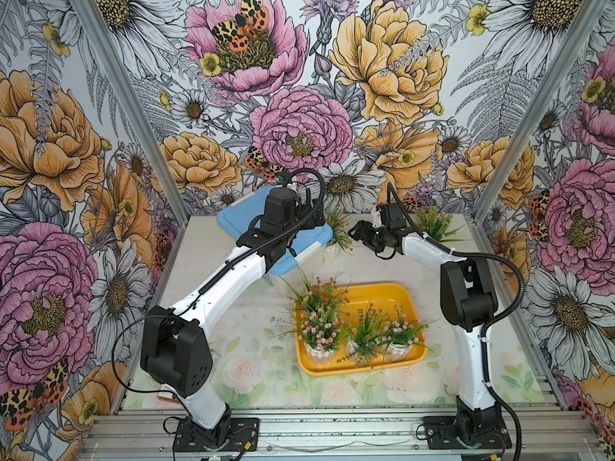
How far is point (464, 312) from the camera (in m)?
0.598
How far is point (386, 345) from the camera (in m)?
0.803
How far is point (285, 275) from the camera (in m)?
0.879
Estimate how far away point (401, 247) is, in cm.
79.2
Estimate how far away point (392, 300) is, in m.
0.984
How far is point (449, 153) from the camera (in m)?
1.070
